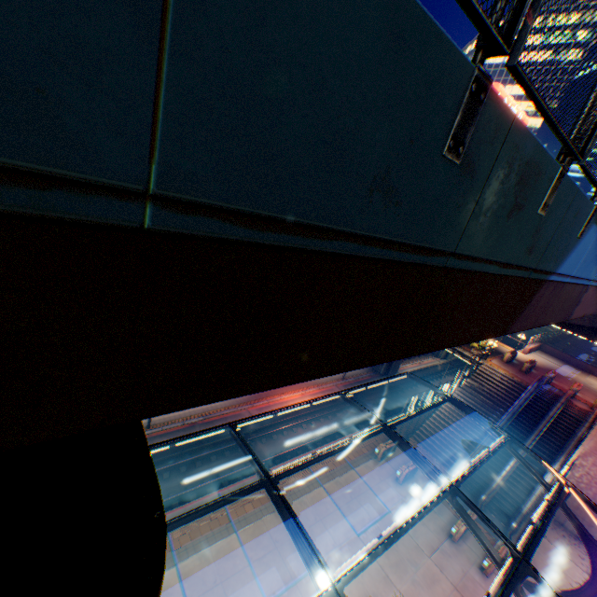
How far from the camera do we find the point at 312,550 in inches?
349

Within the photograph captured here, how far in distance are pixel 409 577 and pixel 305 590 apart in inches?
228

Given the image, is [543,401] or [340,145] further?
[543,401]

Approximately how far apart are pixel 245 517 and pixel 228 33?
65.4 ft

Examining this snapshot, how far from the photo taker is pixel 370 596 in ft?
45.2

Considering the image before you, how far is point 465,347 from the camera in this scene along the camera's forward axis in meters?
31.5

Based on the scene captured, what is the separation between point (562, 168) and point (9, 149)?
508 cm

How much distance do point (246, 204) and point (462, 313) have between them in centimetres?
346

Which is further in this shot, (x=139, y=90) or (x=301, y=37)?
(x=301, y=37)

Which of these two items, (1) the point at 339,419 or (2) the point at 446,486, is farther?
(1) the point at 339,419

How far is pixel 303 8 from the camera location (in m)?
1.29

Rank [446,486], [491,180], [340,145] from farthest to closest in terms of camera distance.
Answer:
[446,486]
[491,180]
[340,145]

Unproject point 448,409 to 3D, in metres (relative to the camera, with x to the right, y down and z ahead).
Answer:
(13.35, 9.85, 26.61)

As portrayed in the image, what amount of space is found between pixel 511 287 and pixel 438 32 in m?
4.03

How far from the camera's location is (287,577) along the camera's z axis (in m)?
14.1

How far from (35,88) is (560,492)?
21565mm

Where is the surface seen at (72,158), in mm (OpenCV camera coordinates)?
(-811, -503, 1070)

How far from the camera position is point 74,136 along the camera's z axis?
1.05m

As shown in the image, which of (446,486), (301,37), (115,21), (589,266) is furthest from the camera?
(446,486)

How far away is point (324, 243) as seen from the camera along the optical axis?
198cm

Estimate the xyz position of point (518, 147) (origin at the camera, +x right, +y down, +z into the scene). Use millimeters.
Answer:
(2097, -1438, 2850)

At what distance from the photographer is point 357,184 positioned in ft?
6.21

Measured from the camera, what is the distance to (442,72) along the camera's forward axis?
1.90 metres
